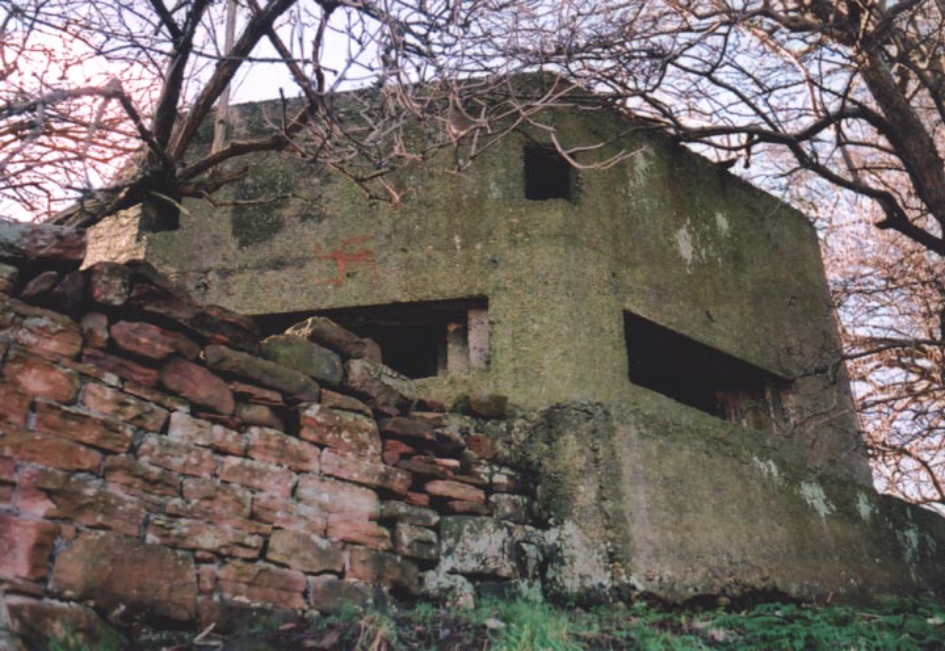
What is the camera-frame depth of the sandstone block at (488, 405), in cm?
463.7
